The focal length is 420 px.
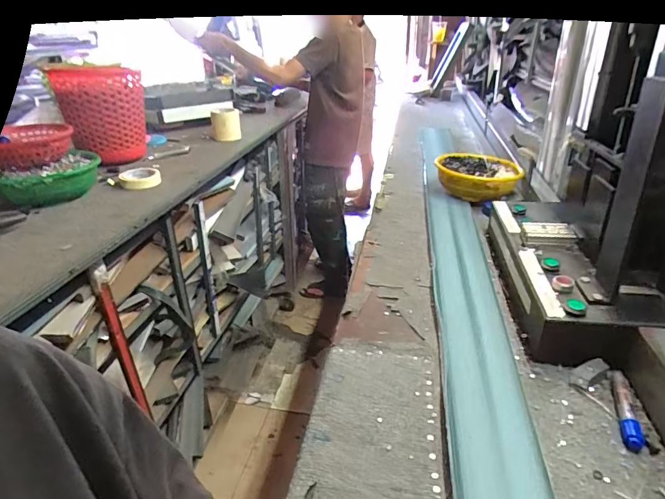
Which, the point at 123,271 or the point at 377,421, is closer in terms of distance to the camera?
the point at 377,421

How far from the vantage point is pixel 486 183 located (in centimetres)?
104.2

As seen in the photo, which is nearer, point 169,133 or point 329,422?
point 329,422

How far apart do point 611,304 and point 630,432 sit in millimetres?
174

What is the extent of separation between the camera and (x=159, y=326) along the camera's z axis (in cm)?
114.5

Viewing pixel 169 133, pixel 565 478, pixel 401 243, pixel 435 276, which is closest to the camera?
pixel 565 478

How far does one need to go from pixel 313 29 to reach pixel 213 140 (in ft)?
3.57

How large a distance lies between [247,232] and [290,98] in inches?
31.13

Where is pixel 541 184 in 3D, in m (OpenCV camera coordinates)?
(0.508, -0.158, 1.027)

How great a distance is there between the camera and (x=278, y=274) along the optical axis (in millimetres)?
2114

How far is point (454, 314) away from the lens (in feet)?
2.37

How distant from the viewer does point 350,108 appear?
1.89 meters

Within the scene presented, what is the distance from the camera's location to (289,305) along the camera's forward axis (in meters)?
2.17

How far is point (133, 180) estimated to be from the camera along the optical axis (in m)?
1.04

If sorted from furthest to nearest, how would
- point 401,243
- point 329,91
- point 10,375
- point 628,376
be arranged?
point 329,91, point 401,243, point 628,376, point 10,375

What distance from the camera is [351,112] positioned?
6.268ft

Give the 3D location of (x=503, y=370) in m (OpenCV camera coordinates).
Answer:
(0.240, 0.169, 0.592)

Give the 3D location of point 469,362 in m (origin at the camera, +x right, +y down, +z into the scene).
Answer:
(0.199, 0.163, 0.613)

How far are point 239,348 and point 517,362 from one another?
128.5 cm

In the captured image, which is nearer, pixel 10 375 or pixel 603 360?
pixel 10 375

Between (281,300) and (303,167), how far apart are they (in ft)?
2.25

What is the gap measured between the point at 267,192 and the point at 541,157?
40.39 inches

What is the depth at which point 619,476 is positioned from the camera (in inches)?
17.88
